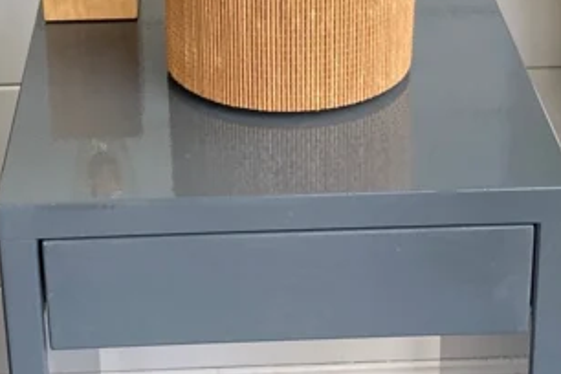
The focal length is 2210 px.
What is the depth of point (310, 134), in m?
1.67
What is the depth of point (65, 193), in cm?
160.1
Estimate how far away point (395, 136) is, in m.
1.67
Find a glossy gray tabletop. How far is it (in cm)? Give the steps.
Pixel: (277, 164)
Edges: (8, 147), (547, 125)
Size in pixels = √((547 - 8)² + (147 - 125)²) = 539 px
True size ≈ 40.4 cm
Depth = focal length · true size / size in pixels = 2210 · 40.4 / 539 = 165.6 cm
